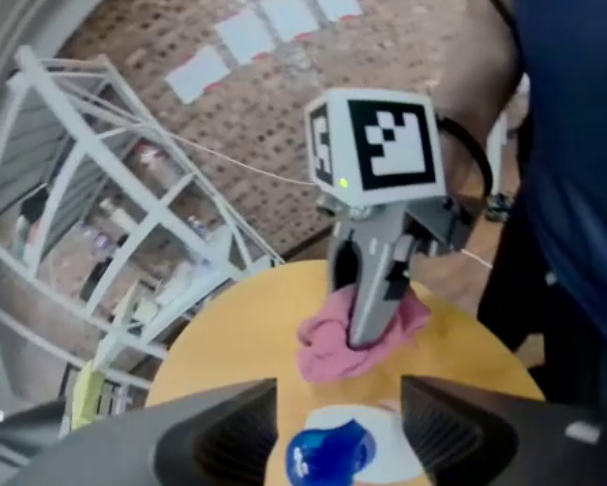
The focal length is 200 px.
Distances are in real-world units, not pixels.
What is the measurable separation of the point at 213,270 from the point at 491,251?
59.28 inches

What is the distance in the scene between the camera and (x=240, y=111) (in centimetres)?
111.9

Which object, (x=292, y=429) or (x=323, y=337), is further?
(x=292, y=429)

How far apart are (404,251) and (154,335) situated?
1.541 metres

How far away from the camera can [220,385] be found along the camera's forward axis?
37.0 centimetres

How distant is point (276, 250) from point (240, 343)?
1307 millimetres

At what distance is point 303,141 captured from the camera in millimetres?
1289

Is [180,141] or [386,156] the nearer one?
[386,156]

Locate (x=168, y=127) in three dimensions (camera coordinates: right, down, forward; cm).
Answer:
(-79.2, -69.0, 107.2)

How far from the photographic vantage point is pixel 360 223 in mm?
151

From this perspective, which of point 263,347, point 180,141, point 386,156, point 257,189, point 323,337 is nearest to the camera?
point 386,156

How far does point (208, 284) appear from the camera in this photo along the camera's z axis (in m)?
1.011

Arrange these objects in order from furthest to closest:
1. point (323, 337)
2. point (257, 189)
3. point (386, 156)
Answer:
point (257, 189) > point (323, 337) > point (386, 156)

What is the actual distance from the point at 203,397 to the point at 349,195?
11.0 cm

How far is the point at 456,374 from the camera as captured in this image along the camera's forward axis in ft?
0.582

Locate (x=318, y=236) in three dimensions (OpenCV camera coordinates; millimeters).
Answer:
(122, -52, 1693)

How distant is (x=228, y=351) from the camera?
423 millimetres

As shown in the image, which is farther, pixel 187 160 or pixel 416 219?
pixel 187 160

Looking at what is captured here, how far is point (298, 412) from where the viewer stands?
0.253 metres

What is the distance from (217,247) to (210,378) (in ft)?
3.056

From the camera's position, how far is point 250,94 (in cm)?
107.6

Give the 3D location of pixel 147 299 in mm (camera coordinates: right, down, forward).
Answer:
(-992, 317, 1130)

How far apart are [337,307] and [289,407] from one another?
23.6 centimetres
